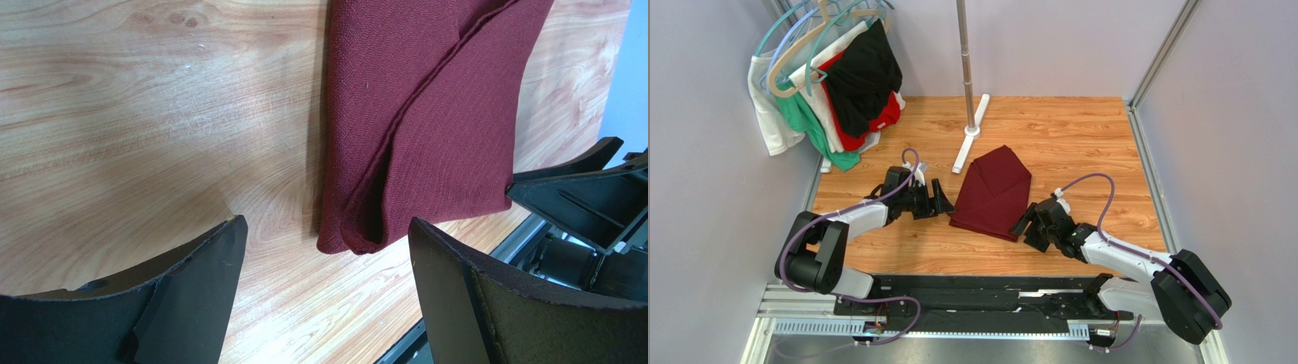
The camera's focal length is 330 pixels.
<question>The doubled napkin seen at column 426, row 129 and pixel column 574, row 219: which one is nearer to the camera?</question>
<answer>The doubled napkin seen at column 426, row 129.</answer>
<question>Pixel column 294, row 129 and pixel column 587, row 62: which one is nearer to the camera?</question>
<answer>Pixel column 294, row 129.</answer>
<question>Pixel column 303, row 348 and pixel column 535, row 269: which one is nearer to the camera?</question>
<answer>Pixel column 303, row 348.</answer>
<question>Guess how far pixel column 141, row 68 is from the lens.</question>
<answer>116 millimeters.</answer>
